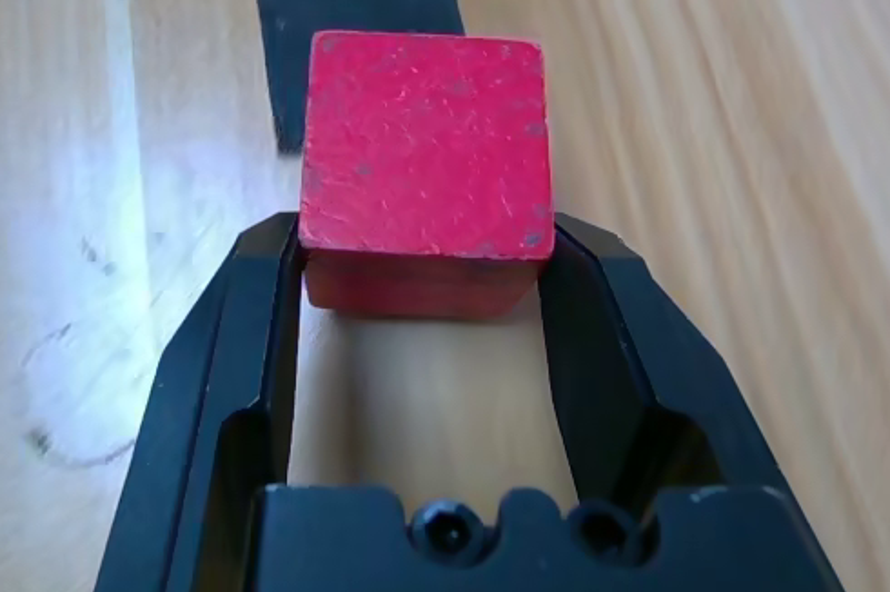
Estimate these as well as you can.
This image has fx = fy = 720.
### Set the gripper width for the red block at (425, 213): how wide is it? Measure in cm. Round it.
4

